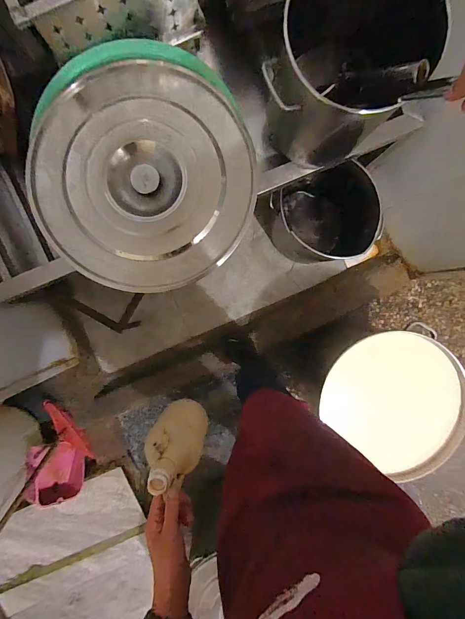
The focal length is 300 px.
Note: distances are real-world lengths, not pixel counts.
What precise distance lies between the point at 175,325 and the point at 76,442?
0.675m

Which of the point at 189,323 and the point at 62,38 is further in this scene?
the point at 189,323

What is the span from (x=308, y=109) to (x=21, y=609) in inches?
87.29

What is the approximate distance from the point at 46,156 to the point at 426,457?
1.405m

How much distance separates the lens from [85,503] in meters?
1.329

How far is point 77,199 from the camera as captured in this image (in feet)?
2.206

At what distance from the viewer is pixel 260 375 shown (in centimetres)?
146.9

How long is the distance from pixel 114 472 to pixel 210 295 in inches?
36.25

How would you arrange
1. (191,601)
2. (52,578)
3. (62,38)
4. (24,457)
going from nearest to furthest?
(62,38) < (191,601) < (24,457) < (52,578)

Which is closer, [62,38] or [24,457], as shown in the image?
[62,38]

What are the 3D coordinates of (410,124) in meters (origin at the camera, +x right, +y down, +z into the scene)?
(0.511, -0.529, 0.864)

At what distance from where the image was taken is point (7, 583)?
1.295 metres

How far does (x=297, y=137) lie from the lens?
2.585ft

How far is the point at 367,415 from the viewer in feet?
3.265

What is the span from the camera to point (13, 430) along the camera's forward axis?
1179 millimetres

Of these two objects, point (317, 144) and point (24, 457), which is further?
point (24, 457)

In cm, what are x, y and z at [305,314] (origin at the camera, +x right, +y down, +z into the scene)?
(34.2, 2.2, 141.6)

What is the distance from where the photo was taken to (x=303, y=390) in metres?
1.445

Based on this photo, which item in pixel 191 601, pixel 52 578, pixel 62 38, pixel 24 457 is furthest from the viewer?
pixel 52 578

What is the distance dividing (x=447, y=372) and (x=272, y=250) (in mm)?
794

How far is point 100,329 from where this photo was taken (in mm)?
1294

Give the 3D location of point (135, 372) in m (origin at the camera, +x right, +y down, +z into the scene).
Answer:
(-0.455, 0.295, 1.417)

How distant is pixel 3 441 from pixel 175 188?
3.830 feet
